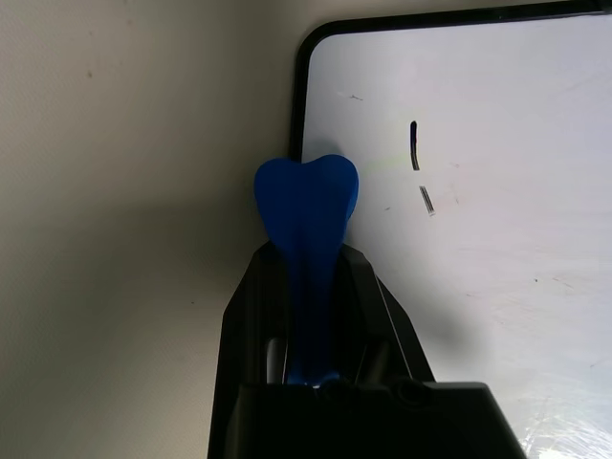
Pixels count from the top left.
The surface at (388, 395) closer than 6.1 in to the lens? yes
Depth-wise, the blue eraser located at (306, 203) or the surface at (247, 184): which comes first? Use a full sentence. For the blue eraser located at (306, 203) versus the surface at (247, 184), closer to the camera is the blue eraser located at (306, 203).
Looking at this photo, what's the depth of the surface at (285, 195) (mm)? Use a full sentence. Looking through the camera, the surface at (285, 195) is about 133 mm away.
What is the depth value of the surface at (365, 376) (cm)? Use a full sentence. In this image, the depth of the surface at (365, 376) is roughly 9.0 cm.
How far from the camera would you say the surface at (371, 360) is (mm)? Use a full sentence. The distance from the camera to the surface at (371, 360) is 88 mm.
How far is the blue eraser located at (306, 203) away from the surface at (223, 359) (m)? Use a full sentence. The distance separating the blue eraser located at (306, 203) and the surface at (223, 359) is roughly 0.065 m.
